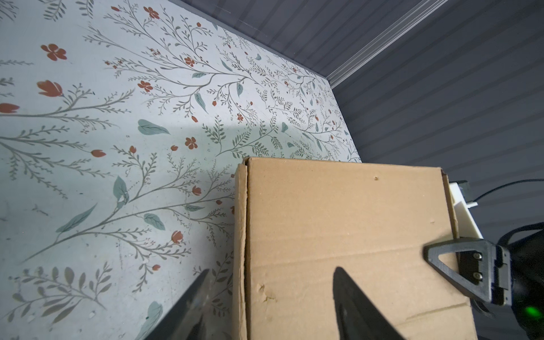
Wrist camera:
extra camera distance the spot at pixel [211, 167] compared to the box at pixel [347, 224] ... 6.0 centimetres
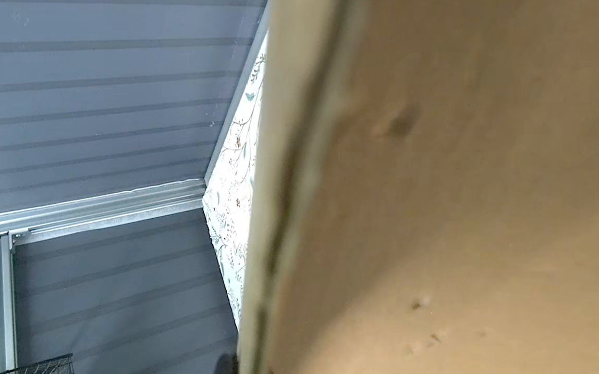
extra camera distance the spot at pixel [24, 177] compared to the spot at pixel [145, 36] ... 11.6 centimetres
